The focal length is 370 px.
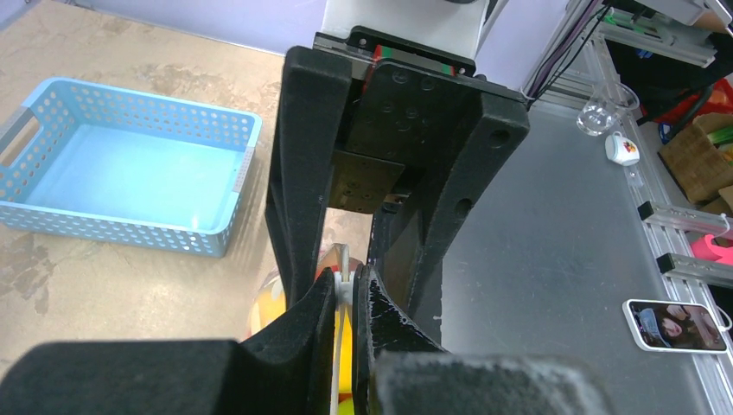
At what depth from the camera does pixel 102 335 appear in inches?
16.70

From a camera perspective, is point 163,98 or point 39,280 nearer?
point 39,280

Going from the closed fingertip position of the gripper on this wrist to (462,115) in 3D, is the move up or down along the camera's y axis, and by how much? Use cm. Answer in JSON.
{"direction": "up", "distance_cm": 6.1}

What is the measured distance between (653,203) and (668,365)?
305 mm

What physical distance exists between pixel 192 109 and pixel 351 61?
49.9cm

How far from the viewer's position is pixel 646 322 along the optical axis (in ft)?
1.844

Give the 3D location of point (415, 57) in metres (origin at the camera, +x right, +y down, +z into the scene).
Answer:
(0.016, -0.055, 0.134)

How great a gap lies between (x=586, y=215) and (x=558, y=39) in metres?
0.340

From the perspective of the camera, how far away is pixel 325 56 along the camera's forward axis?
4.67 inches

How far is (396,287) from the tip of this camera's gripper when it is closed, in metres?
0.030

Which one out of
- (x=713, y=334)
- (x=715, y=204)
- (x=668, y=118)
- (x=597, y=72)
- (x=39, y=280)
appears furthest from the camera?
(x=668, y=118)

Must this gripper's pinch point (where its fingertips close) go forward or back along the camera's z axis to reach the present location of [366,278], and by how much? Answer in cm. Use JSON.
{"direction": "back", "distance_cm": 2.1}

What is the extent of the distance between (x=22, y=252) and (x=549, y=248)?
29.45 inches

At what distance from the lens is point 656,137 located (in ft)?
7.749

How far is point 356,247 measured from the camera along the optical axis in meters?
0.556

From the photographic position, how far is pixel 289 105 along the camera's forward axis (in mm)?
122

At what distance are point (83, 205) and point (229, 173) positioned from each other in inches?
7.70

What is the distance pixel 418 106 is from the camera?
14.0cm

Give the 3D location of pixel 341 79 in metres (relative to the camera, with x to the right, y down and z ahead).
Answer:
(-0.010, -0.042, 0.118)

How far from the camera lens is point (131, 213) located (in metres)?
0.510

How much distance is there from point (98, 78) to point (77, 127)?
0.428 ft

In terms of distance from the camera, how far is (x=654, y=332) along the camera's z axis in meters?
0.555

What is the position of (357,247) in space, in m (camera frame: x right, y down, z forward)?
(-0.022, 0.055, 0.556)

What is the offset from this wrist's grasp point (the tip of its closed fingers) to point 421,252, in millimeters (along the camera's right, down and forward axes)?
(28, -7, 7)

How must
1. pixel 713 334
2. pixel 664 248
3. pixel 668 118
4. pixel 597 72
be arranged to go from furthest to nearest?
1. pixel 668 118
2. pixel 597 72
3. pixel 664 248
4. pixel 713 334

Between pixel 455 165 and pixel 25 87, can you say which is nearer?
pixel 455 165
